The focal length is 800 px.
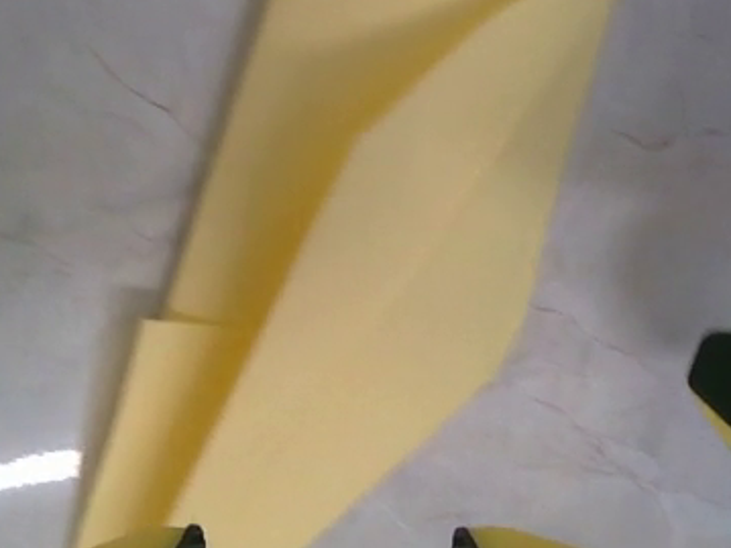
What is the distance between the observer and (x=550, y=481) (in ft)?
0.768

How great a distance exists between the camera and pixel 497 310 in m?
0.202

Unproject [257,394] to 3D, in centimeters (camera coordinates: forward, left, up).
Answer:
(16.1, 2.2, -2.4)

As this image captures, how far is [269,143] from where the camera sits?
0.491ft

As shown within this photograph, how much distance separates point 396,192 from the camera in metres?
0.172

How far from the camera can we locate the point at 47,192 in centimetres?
12.6

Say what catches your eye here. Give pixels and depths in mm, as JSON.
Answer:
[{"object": "paper", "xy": [383, 223], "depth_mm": 172}]

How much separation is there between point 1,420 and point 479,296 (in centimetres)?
11.2

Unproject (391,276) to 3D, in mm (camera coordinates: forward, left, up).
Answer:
(177, -6, 0)

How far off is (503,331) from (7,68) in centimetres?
13.3

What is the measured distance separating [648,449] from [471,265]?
11.4cm

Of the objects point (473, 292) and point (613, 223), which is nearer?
point (473, 292)

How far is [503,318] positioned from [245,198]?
0.083 m

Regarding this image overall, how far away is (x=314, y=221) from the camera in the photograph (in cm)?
16.0

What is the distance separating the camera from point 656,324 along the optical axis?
0.249 meters

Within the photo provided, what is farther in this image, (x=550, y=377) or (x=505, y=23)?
(x=550, y=377)

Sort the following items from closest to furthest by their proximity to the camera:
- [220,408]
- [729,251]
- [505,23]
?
[220,408], [505,23], [729,251]

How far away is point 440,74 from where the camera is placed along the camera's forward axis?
17.2cm
